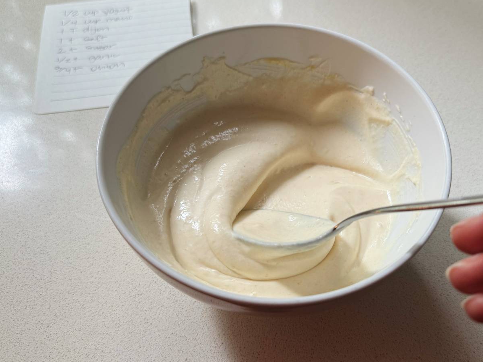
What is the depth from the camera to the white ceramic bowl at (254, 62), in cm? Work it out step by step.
Edges: (96, 166), (451, 166)
Physical span across the view ≈ 15.9 cm
Span in the image = 451 − 96 = 355 px
Focal length ≈ 570 px
Depth = focal length × physical span ÷ span in the image = 570 × 15.9 ÷ 355 = 25.5 cm
